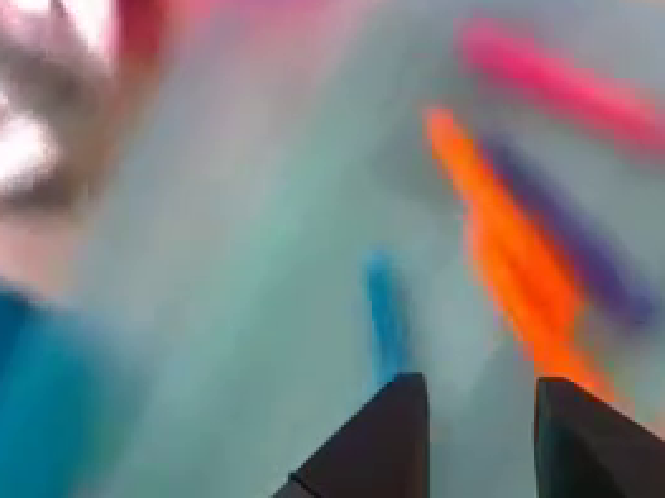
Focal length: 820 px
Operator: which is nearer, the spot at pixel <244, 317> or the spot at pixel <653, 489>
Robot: The spot at pixel <653, 489>
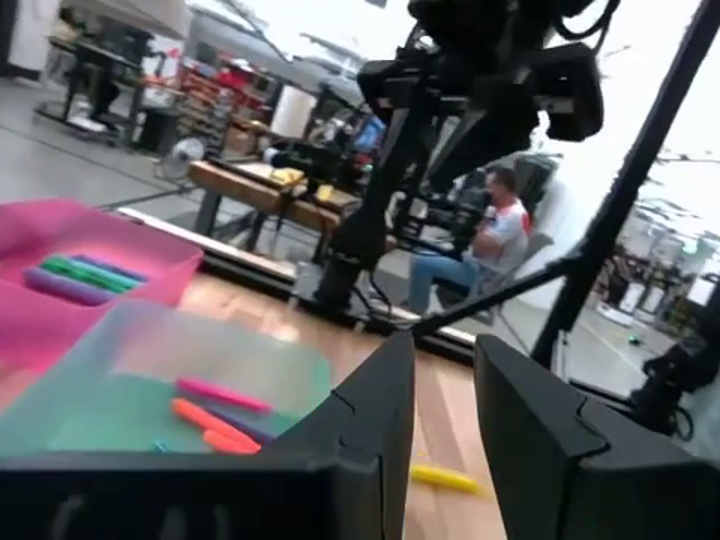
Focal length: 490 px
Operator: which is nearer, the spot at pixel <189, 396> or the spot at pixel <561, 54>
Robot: The spot at pixel <561, 54>
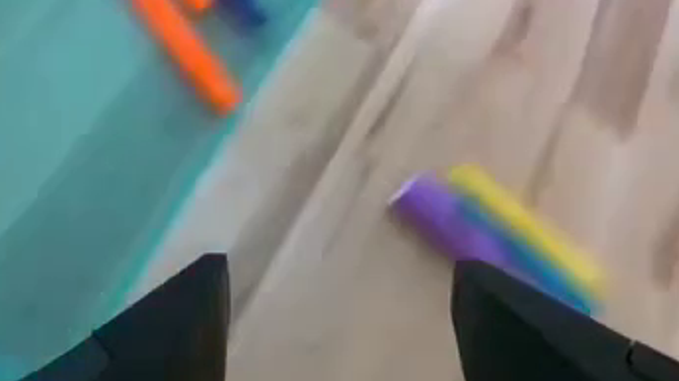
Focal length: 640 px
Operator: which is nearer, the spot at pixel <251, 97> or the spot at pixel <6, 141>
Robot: The spot at pixel <6, 141>
